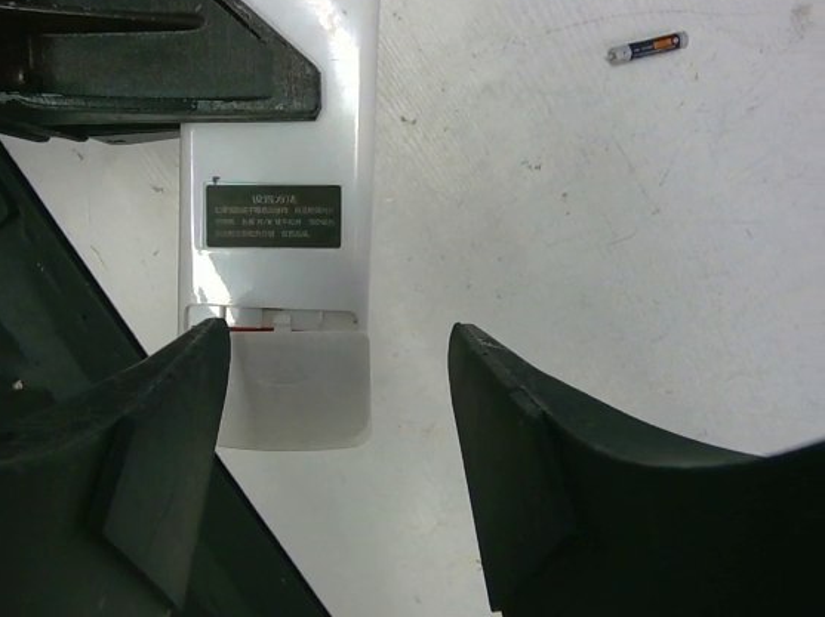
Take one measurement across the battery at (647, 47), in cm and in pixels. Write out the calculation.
Real span: about 4.6 cm
Edges: (606, 57), (688, 38)
Apparent span = sqrt((688 - 606)^2 + (57 - 38)^2) = 84 px
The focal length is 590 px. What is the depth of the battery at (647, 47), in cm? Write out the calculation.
Depth = focal length * real span / apparent span = 590 * 4.6 / 84 = 32.3 cm
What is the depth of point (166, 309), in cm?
36.8
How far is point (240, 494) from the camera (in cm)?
38.5
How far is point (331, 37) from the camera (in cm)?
15.0
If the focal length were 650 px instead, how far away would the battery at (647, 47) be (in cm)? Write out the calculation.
Depth = focal length * real span / apparent span = 650 * 4.6 / 84 = 35.6 cm
